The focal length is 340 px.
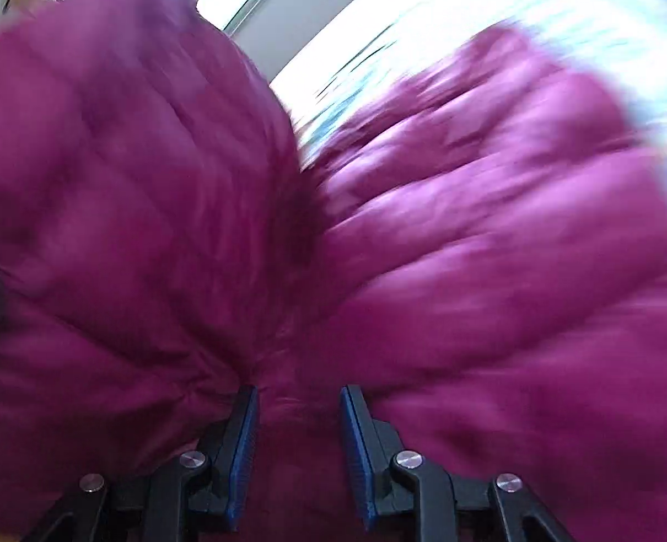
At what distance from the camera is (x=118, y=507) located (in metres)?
0.051

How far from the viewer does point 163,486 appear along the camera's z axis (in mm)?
57

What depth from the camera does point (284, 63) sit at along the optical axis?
5.575 feet

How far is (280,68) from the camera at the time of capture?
1.722 metres

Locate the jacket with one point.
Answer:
(487,258)

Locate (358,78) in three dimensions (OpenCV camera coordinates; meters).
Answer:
(0.040, -0.265, 0.412)

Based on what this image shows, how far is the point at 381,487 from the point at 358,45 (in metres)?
0.620

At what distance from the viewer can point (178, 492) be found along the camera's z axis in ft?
0.185

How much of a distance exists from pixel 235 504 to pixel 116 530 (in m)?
0.030

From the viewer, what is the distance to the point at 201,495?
0.062m

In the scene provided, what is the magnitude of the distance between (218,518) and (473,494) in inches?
2.41

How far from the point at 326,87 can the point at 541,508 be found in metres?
0.579

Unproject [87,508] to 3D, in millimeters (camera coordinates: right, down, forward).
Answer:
(-52, 50, 45)

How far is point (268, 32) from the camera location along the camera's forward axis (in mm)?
1551

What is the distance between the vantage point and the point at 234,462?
72 millimetres
